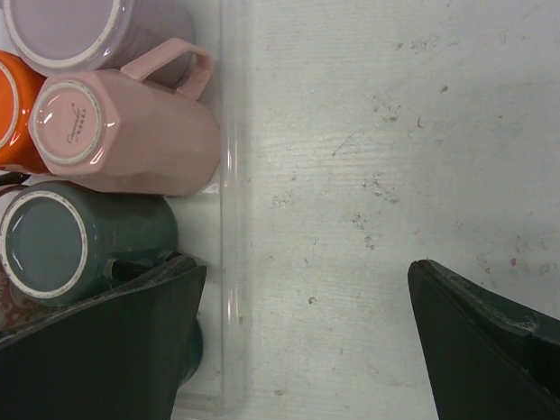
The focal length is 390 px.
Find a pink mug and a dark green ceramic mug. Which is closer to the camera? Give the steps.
Pink mug: pixel (126, 132), depth ≈ 22.1 cm
Dark green ceramic mug: pixel (81, 236), depth ≈ 24.8 cm
Depths: 22.1 < 24.8
Closer: pink mug
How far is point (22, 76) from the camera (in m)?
0.260
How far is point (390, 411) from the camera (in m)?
0.297
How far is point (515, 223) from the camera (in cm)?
27.1
